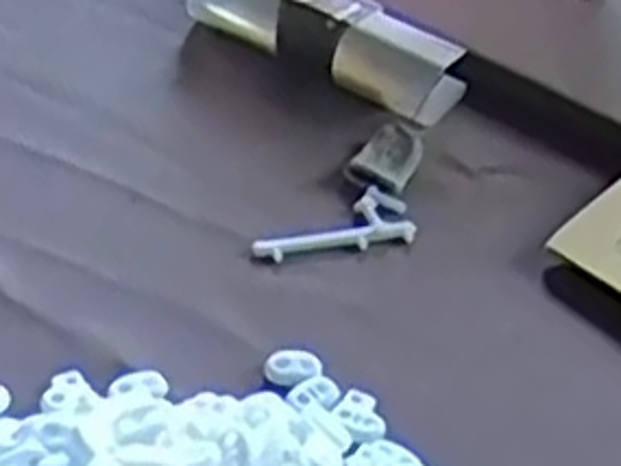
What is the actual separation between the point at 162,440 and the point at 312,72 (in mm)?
287

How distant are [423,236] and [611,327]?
0.308 feet

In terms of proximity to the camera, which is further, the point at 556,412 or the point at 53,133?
the point at 53,133

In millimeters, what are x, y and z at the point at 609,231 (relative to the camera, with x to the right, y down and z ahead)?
(136, -1, 592)

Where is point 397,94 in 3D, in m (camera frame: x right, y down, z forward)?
(0.045, -0.072, 0.672)

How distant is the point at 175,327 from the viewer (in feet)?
1.760

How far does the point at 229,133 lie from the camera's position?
2.157 ft

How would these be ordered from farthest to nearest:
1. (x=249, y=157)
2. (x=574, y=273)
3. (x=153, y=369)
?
(x=249, y=157), (x=574, y=273), (x=153, y=369)

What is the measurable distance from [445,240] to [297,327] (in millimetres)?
100

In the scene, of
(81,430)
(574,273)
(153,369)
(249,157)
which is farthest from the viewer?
(249,157)

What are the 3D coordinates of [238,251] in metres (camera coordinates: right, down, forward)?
(-0.032, 0.008, 0.582)

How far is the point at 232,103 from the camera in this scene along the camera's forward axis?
67.7 centimetres

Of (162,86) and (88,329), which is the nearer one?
(88,329)

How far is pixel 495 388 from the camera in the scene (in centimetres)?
52.9

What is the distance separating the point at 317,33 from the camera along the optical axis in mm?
688

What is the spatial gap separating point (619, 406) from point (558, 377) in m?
0.027

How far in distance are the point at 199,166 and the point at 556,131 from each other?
192 millimetres

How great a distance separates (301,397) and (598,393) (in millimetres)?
125

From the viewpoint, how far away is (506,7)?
30.83 inches

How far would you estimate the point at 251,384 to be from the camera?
0.521 metres

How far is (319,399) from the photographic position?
0.509 meters

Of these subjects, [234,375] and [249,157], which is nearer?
[234,375]

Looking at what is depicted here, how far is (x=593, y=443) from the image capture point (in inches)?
20.21
